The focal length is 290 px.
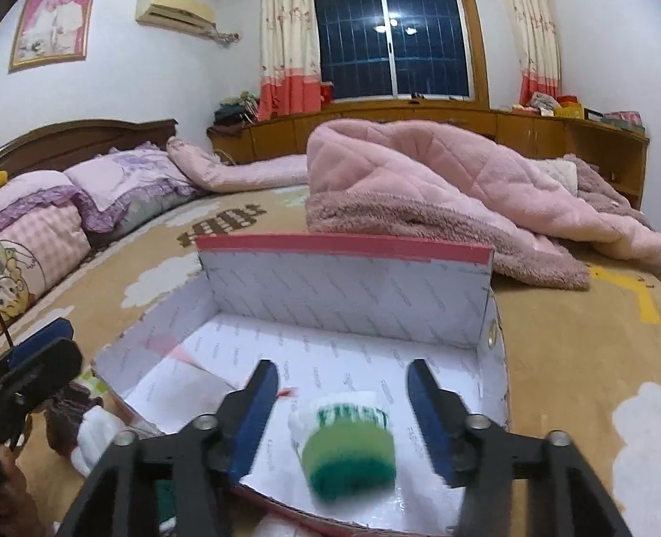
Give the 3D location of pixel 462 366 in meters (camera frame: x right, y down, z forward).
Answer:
(0.097, 0.072, 0.191)

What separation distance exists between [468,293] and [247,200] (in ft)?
2.586

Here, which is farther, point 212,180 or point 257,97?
point 257,97

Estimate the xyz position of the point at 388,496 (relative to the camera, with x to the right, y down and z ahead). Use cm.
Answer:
(2.9, 11.9, 11.6)

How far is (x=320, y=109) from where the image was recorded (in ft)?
7.107

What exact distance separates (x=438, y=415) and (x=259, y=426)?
0.059 meters

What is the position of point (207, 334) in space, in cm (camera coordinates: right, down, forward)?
(-12.7, 6.5, 27.5)

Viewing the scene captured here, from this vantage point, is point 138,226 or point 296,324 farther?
point 138,226

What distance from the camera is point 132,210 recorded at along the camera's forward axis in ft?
2.609

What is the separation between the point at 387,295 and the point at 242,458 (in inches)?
6.59

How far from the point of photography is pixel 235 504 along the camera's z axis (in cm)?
11.6

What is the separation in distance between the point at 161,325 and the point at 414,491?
25.3 cm

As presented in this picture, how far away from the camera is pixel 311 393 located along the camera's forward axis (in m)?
0.193

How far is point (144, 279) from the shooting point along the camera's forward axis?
0.460 metres

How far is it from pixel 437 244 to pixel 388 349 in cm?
9.4

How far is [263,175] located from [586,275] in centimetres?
97.1

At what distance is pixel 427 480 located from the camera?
0.119m

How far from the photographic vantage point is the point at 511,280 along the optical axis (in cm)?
28.0

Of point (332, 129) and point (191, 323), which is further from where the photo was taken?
point (332, 129)

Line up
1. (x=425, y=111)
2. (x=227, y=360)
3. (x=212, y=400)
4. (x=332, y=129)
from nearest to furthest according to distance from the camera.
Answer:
(x=212, y=400) → (x=227, y=360) → (x=332, y=129) → (x=425, y=111)

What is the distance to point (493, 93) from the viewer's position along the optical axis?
1.845m

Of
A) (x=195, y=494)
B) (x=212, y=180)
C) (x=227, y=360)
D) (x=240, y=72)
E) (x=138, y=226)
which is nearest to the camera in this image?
(x=195, y=494)

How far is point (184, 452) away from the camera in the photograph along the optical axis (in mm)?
59
